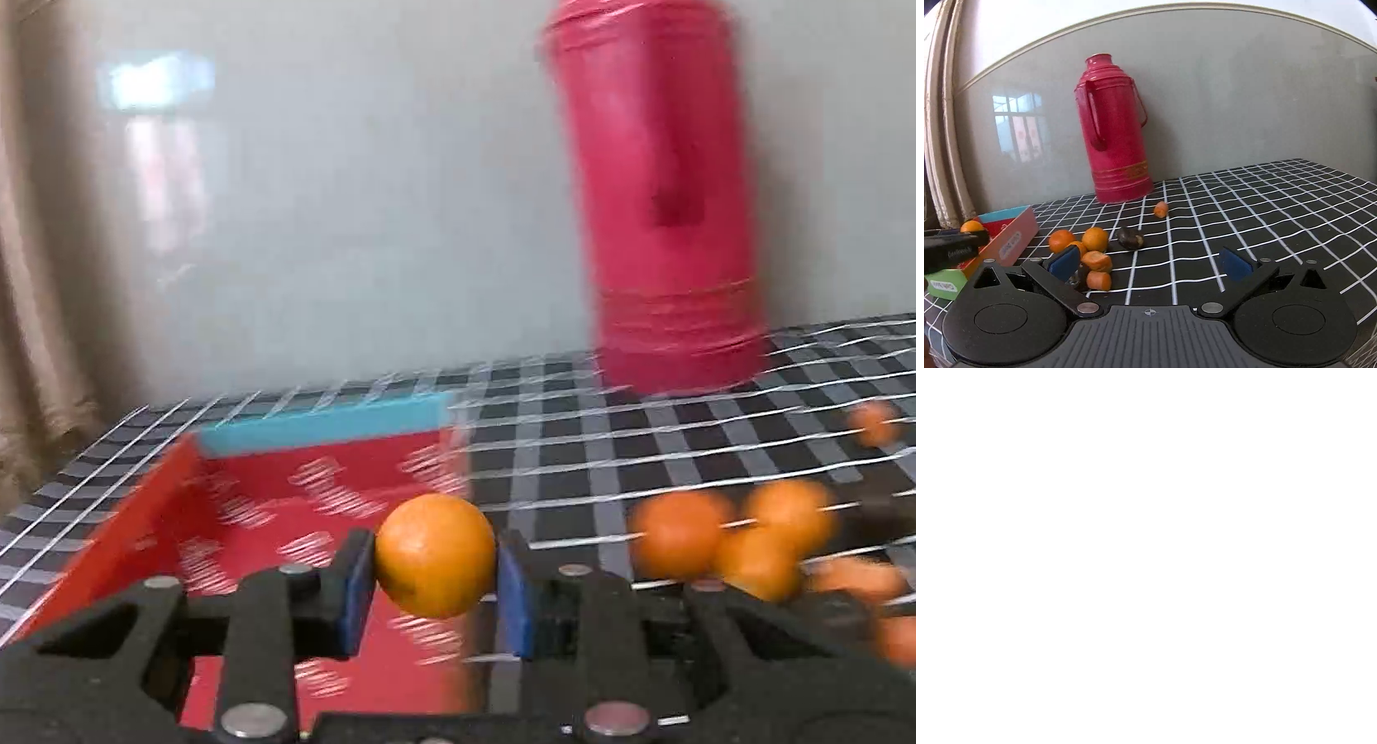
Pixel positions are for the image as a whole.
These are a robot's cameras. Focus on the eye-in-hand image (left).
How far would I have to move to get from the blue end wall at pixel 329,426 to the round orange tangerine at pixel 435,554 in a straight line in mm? 231 millimeters
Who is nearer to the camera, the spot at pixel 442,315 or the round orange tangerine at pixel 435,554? The round orange tangerine at pixel 435,554
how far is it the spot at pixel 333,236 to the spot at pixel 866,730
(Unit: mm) 578 millimeters
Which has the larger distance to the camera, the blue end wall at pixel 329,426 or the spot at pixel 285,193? The spot at pixel 285,193
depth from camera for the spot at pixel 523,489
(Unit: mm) 346 millimeters
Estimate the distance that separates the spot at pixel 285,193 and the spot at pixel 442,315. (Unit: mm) 196 millimeters
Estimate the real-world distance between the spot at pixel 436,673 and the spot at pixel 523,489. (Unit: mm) 144 millimeters
